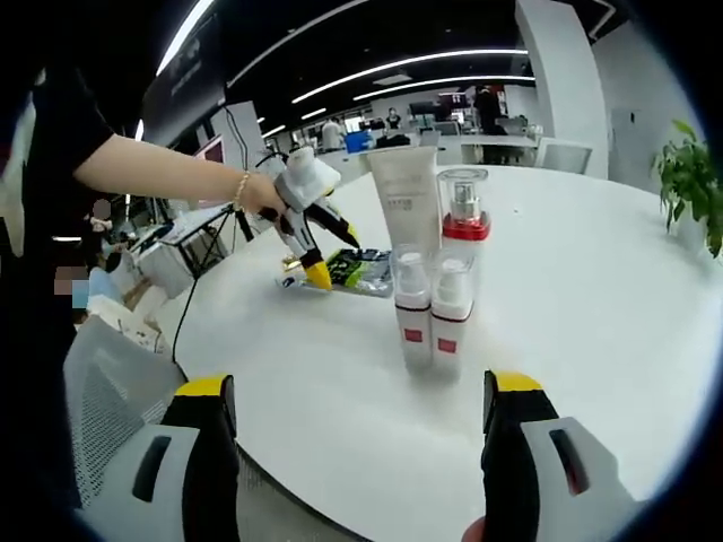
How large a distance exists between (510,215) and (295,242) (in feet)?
1.47

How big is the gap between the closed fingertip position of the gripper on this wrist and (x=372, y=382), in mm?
105

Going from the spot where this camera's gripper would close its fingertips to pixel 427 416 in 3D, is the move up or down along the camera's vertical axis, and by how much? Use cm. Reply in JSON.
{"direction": "down", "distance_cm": 6.9}

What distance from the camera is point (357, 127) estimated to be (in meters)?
4.67

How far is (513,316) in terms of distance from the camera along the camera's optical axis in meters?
0.23

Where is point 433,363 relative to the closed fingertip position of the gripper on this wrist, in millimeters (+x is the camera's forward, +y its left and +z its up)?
(68, -56, -27)

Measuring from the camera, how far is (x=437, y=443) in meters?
0.15

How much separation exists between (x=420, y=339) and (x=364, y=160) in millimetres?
2716

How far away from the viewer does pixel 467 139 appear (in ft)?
7.42

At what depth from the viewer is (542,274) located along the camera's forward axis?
26.9cm

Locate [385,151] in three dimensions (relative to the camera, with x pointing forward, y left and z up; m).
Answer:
(0.182, -0.023, 0.100)

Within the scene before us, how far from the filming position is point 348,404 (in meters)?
0.20

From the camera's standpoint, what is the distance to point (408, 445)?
15.4 centimetres

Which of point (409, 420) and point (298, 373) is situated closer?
point (409, 420)

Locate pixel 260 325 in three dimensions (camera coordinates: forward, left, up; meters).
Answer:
(0.336, 0.149, -0.083)

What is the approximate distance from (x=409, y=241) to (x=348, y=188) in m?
0.84

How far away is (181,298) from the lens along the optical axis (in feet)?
1.63

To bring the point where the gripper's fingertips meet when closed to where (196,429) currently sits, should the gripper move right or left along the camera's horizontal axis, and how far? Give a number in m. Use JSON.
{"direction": "left", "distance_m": 0.069}

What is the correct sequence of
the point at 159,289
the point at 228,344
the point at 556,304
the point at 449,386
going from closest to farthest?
the point at 449,386 < the point at 556,304 < the point at 228,344 < the point at 159,289

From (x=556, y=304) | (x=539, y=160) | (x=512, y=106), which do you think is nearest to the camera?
(x=556, y=304)

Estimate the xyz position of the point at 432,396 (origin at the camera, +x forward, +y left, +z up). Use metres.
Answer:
(0.187, -0.066, -0.113)

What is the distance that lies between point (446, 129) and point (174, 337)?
4016 mm

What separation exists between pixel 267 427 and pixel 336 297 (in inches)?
8.22

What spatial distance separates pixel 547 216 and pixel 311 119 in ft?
18.19

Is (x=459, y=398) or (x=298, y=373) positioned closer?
(x=459, y=398)

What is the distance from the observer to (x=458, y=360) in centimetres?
17.6

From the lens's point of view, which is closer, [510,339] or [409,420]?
[409,420]
